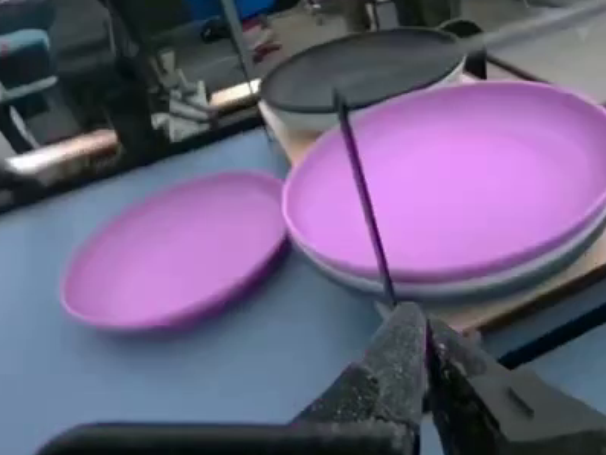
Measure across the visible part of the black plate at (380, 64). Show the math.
True size ≈ 19.1 cm
Opposite edges: (264, 99), (457, 41)
Size in pixels = sqrt((457 - 264)^2 + (99 - 41)^2) = 202 px
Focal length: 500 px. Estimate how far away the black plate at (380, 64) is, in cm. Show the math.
Depth = focal length * true size / size in pixels = 500 * 19.1 / 202 = 47.3 cm
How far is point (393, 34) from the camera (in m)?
0.523
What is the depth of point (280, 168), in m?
0.511
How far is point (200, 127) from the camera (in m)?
0.593
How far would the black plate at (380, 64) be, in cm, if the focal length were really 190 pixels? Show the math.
Depth = focal length * true size / size in pixels = 190 * 19.1 / 202 = 18.0 cm
